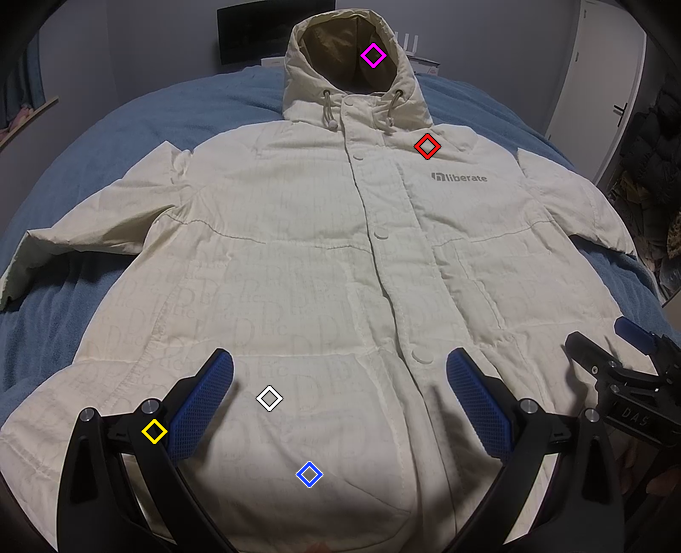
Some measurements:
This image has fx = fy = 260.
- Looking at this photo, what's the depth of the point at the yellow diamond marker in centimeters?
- 5.2 cm
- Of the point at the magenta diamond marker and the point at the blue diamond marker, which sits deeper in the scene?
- The point at the magenta diamond marker
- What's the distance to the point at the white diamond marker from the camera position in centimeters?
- 12.8 cm
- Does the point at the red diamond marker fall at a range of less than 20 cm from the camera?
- No
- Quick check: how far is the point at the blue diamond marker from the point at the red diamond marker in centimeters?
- 42.4 cm
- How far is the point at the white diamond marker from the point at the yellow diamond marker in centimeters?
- 8.0 cm
